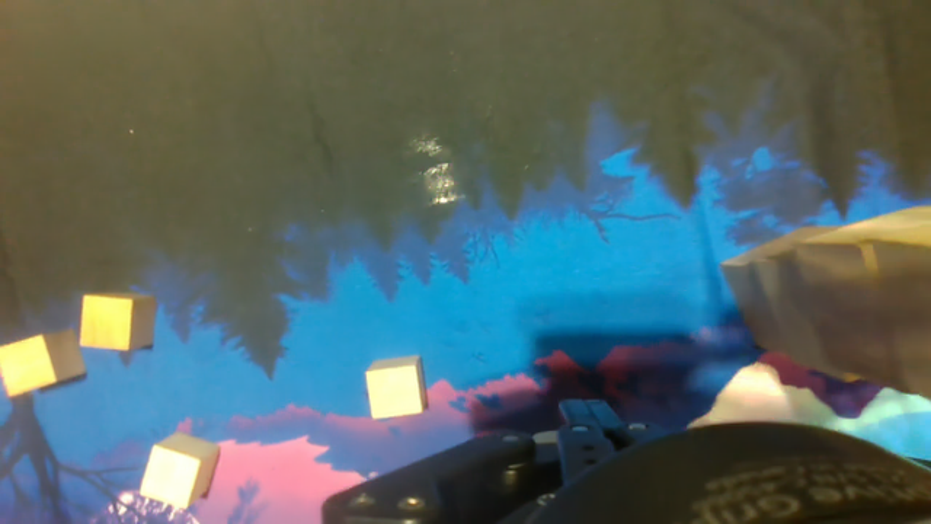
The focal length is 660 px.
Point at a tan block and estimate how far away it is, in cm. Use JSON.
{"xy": [118, 313], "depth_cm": 38.6}
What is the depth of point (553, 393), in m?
0.417
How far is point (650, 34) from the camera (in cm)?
41.3
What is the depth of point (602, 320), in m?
0.416
